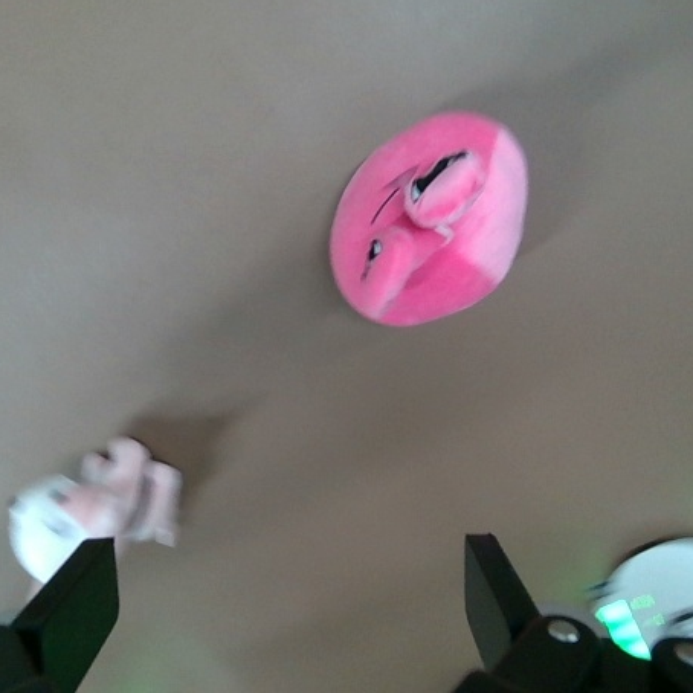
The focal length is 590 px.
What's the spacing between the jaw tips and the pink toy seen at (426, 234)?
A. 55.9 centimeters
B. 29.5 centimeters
B
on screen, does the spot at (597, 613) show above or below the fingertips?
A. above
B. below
B
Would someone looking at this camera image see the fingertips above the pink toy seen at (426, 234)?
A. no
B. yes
A
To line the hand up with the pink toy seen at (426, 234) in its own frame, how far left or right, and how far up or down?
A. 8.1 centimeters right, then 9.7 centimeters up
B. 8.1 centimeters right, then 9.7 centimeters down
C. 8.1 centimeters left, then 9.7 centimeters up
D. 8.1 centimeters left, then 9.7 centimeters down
A
